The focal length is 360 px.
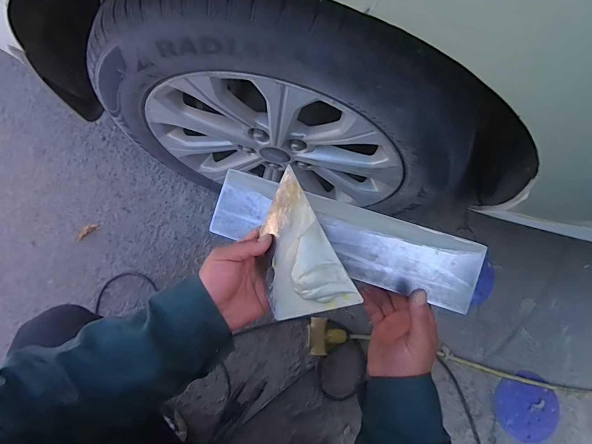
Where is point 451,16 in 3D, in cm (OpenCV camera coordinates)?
(11.2, -14.8, 26.5)

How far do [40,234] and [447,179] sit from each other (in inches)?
36.66

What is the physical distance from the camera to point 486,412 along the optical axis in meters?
0.809

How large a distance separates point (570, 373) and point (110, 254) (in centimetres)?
112.1

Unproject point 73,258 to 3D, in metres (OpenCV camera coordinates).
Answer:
(-0.542, 0.089, 0.887)

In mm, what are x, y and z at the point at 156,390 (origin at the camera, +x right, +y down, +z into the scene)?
(-147, 179, 383)

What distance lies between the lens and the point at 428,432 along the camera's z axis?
39.5cm

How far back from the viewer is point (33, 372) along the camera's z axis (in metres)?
0.351

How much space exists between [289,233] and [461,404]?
0.685m

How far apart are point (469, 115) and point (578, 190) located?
0.162m

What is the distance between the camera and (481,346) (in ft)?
2.756

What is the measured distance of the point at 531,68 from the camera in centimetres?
28.8

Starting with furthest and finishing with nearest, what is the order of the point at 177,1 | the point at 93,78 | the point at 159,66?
the point at 93,78 > the point at 159,66 > the point at 177,1

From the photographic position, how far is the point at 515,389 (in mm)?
817

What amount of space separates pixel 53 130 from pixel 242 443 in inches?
36.58

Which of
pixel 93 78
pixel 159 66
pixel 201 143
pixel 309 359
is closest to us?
pixel 159 66

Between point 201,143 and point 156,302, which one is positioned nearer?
point 156,302

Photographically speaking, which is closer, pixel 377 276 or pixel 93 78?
pixel 377 276

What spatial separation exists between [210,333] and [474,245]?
328 millimetres

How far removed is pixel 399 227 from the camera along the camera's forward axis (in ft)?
1.497

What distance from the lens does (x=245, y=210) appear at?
475 mm

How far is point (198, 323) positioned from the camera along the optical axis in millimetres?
392
